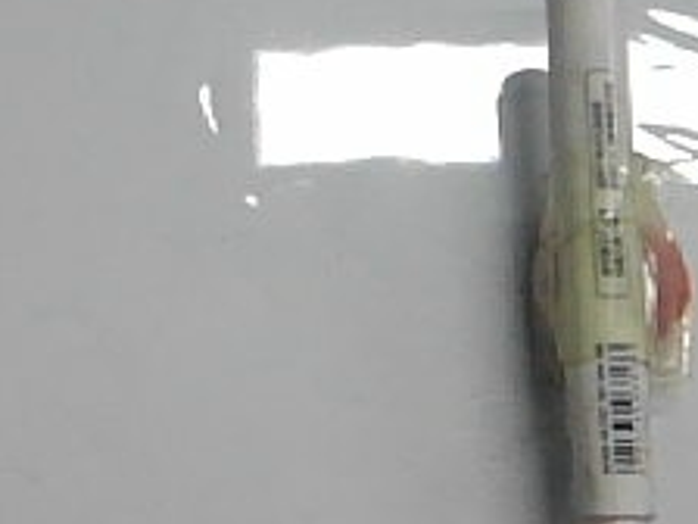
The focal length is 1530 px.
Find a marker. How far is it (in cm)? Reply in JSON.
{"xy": [602, 213], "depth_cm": 28.4}
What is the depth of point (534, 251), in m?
0.311
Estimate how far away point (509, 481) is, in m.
0.297
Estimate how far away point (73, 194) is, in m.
0.307
